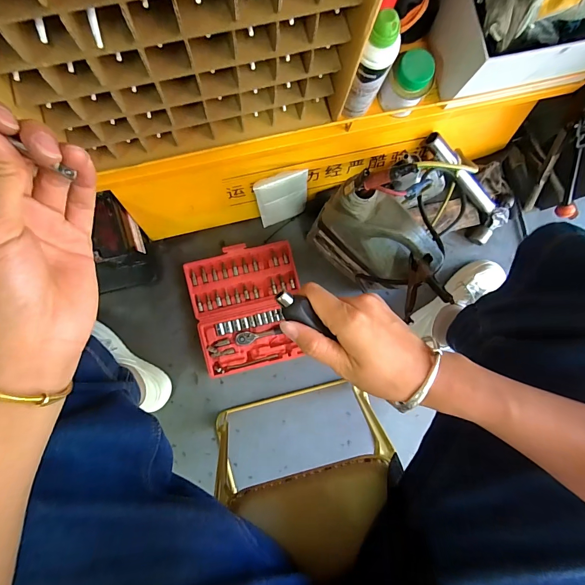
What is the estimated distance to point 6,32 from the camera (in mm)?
274

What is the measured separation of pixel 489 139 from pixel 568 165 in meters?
0.15

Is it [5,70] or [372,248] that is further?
[372,248]

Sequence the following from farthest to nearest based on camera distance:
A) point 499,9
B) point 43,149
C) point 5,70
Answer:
point 499,9 > point 5,70 > point 43,149

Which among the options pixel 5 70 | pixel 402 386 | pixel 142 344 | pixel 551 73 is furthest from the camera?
pixel 142 344

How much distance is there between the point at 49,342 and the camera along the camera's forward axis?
0.584ft

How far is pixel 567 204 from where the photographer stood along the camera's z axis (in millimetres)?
680

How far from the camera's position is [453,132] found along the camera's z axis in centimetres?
63.7

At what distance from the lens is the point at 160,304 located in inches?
29.35

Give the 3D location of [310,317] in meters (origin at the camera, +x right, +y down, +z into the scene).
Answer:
(0.013, 0.019, 0.246)

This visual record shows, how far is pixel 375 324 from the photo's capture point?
0.24m

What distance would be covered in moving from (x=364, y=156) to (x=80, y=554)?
2.271 ft

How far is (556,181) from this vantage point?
27.49 inches

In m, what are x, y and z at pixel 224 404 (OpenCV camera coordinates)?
(-0.152, 0.253, 0.749)

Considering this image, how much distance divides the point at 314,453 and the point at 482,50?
78.1 centimetres

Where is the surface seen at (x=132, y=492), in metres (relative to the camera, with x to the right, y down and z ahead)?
(-0.162, 0.202, 0.333)

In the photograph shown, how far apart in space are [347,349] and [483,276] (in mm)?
617

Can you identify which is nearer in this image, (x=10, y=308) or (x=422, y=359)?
(x=10, y=308)

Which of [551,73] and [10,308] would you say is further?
[551,73]

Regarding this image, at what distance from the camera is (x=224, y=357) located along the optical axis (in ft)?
2.41

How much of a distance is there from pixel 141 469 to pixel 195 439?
1.366 feet

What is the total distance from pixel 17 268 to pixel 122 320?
0.63 meters

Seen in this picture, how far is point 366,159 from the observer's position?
676 mm
